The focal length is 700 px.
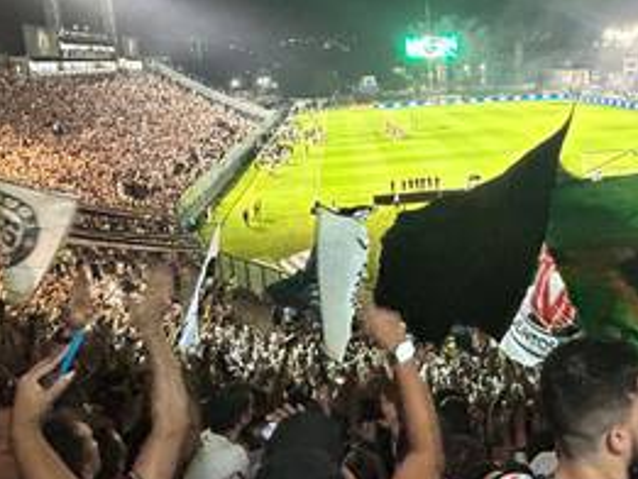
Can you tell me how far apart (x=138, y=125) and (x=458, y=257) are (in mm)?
38812

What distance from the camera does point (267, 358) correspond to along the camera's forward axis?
12.3m

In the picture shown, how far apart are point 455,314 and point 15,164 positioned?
23.6 m

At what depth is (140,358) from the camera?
11118 millimetres

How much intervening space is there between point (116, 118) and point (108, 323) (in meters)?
31.4

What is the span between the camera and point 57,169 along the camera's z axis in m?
27.7

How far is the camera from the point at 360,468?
5044mm

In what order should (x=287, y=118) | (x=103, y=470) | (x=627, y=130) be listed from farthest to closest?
(x=287, y=118) → (x=627, y=130) → (x=103, y=470)

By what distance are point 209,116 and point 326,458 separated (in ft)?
176

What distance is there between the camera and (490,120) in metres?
59.8

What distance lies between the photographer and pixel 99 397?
6777mm

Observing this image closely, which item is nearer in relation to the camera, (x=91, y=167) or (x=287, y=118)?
(x=91, y=167)

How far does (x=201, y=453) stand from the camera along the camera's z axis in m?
3.75

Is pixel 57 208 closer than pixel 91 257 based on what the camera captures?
Yes

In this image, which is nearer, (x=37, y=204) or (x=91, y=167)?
(x=37, y=204)

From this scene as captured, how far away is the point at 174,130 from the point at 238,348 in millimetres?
33210

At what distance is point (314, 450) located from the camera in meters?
2.31

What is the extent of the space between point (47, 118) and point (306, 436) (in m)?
36.9

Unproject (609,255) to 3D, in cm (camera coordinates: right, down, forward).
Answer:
(251, 14, 574)

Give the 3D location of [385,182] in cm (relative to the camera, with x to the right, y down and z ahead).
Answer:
(351, -303, 3554)

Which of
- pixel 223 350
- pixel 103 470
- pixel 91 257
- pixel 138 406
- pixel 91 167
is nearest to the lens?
pixel 103 470

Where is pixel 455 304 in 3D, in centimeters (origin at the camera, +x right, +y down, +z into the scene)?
(111, 50, 553)

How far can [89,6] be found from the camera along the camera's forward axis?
259 ft
